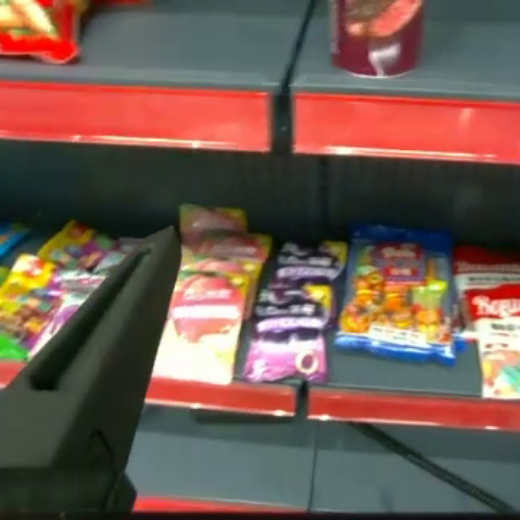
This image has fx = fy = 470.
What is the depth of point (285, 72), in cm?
34.1
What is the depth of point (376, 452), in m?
0.949
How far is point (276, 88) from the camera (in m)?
0.326
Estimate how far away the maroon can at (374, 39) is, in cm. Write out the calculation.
True size: about 6.2 cm
Edge pixels: (331, 39), (421, 39)
Size in pixels = 421 - 331 = 90 px
Depth = focal length * true size / size in pixels = 470 * 6.2 / 90 = 32.4 cm
